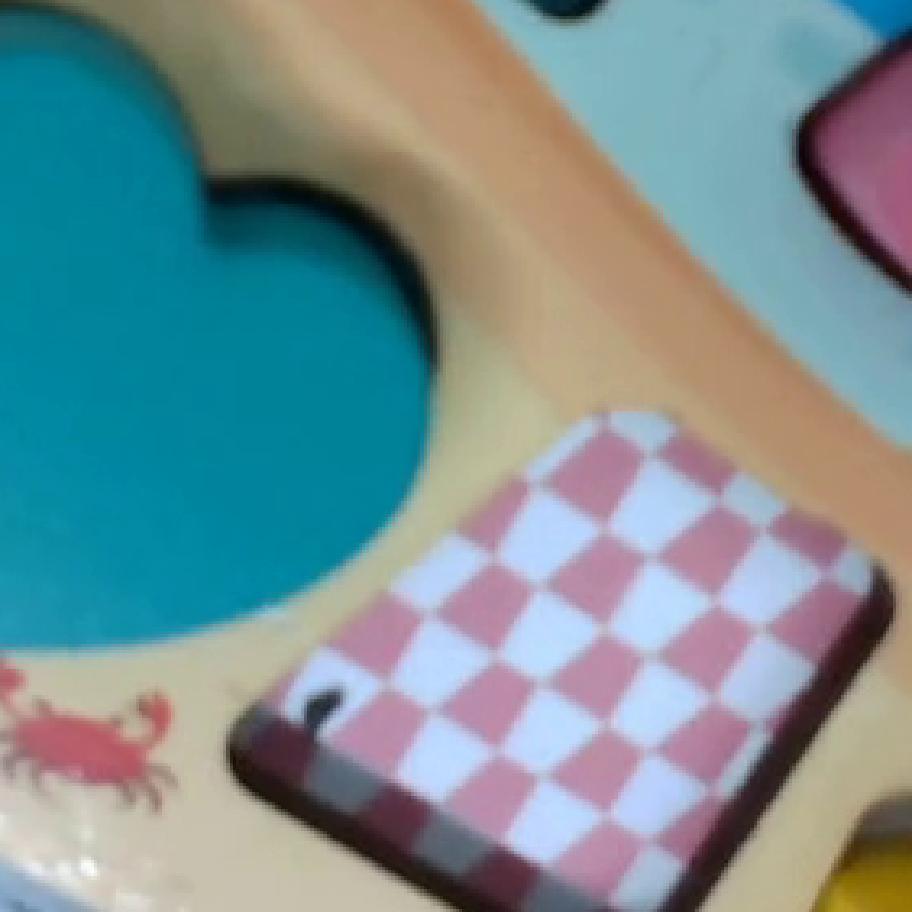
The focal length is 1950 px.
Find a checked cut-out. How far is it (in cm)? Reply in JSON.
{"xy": [586, 684], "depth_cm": 11.6}
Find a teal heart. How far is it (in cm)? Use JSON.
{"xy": [53, 396], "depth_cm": 9.5}
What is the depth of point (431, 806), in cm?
11.9
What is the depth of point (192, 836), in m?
0.114
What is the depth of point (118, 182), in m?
0.091
